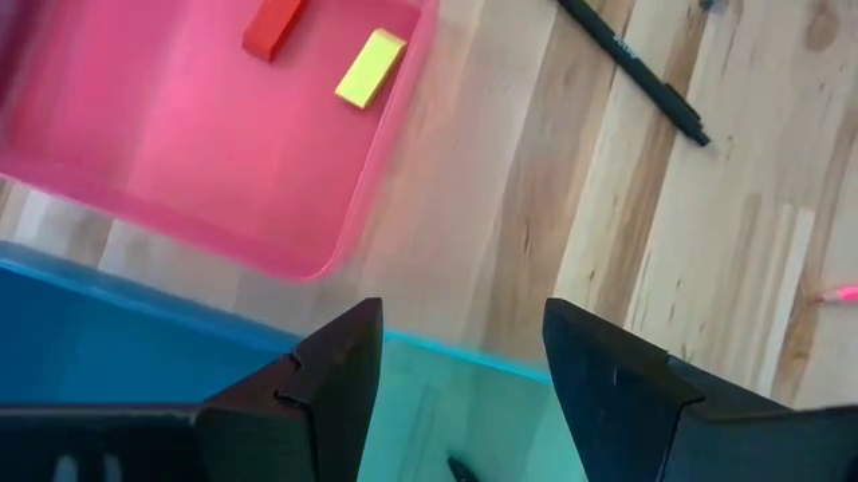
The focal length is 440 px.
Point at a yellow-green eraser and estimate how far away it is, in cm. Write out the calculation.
Pixel: (377, 59)
Edges: (349, 101), (392, 35)
Size in the image = √((392 − 349)² + (101 − 35)²) = 79 px
Real size ≈ 4.8 cm
Depth = focal length × real size ÷ size in the image = 440 × 4.8 ÷ 79 = 26.7 cm
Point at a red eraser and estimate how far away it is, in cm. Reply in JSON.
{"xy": [270, 32], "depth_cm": 26.2}
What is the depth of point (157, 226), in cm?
26.3
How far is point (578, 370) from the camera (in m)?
0.088
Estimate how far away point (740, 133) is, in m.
0.255
